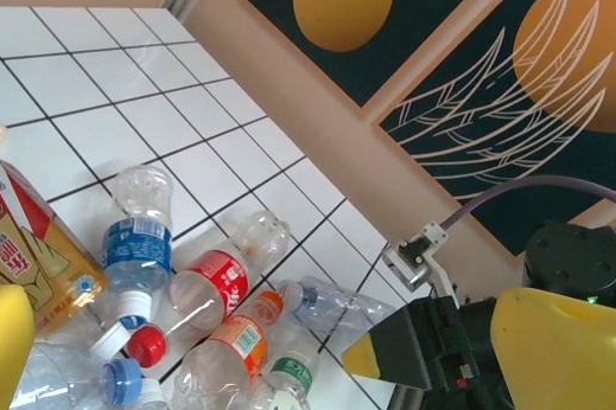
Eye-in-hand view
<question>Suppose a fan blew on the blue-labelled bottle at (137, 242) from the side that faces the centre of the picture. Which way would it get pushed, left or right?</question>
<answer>left</answer>
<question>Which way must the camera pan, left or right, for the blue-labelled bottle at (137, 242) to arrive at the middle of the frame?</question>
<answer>left</answer>
